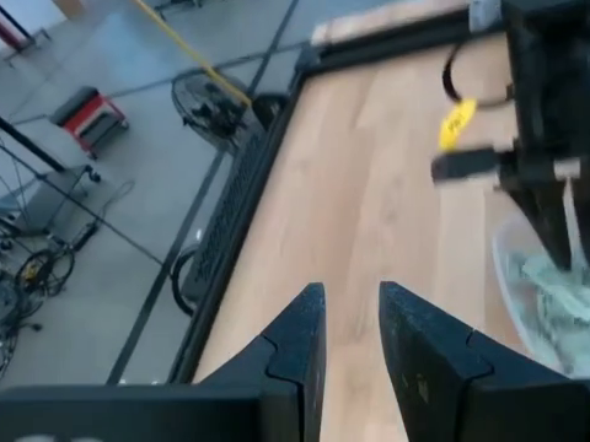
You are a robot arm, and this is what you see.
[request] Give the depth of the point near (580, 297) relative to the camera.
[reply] Looks like 0.316 m.
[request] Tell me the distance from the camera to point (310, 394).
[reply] It's about 0.067 m away.
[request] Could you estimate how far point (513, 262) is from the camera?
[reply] 0.367 m, roughly.
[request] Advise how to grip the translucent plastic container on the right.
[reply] gently by the rim, keeping it level
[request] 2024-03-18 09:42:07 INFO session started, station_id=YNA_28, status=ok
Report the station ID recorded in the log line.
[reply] The station ID is YNA_28.
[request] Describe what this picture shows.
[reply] A blurry view past a dark two-fingered gripper shows a light wooden tabletop with a clear container of pale items and another dark robotic device at the right, above a grey floor with cables and equipment.
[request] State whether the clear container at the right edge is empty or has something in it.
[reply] has something in it
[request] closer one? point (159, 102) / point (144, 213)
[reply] Point (144, 213) is closest.
